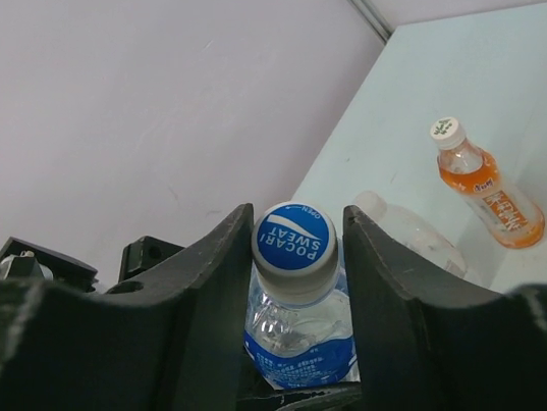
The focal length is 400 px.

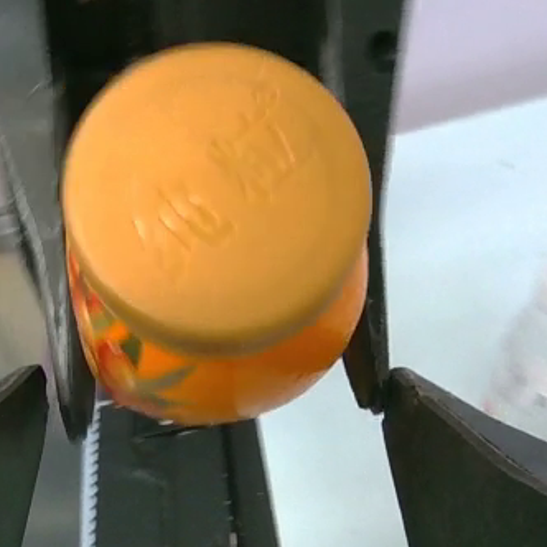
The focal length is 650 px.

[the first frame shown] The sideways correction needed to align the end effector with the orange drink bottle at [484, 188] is 18.6 centimeters right.
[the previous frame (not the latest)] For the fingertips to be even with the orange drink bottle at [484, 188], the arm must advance 15.5 centimeters.
